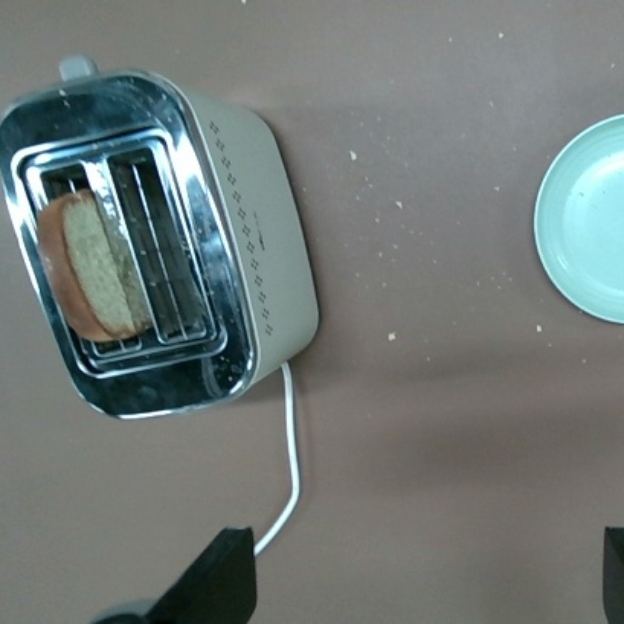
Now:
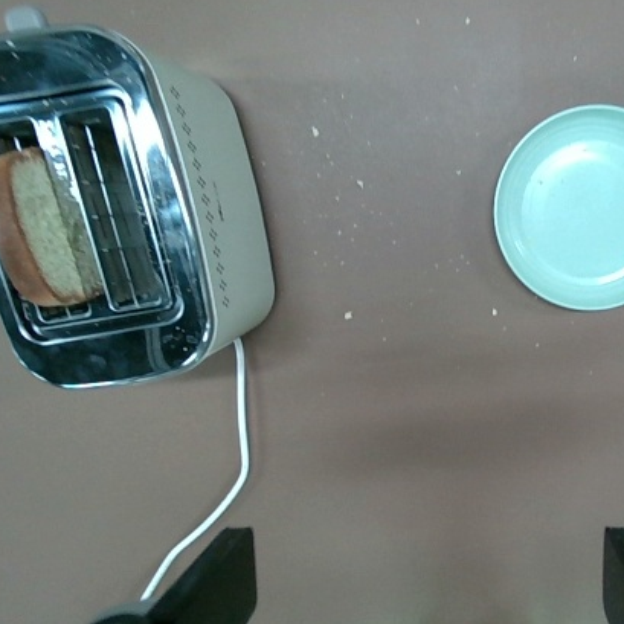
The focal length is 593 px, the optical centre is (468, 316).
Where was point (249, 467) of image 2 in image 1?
[300, 488]
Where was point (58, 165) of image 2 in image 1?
[107, 205]
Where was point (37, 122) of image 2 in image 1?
[87, 165]
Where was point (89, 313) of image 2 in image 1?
[139, 346]
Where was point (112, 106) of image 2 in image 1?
[154, 145]
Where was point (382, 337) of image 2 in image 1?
[426, 357]
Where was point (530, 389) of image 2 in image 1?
[578, 406]
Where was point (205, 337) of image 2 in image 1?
[249, 366]
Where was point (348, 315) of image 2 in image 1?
[392, 336]
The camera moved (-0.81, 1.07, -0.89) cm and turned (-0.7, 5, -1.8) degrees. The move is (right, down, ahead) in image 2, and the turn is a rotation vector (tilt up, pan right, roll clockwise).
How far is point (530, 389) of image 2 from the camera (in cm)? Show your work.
Same point in image 1: (578, 406)
Lens distortion: small
Corrected for the turn = (578, 406) rotated by (0.7, -5, 1.8) degrees = (522, 400)
Disparity in y = 400 − 389 = 11 px
Pixels from centre = 400 − 316 = 84 px
Depth = (focal length × move down − pixels from centre × move ahead) ÷ disparity = (593 × 1.07 − 84 × (-0.89)) ÷ 11 = (634.51 − (-74.76)) ÷ 11 = 709.27 ÷ 11 = 64.5 cm
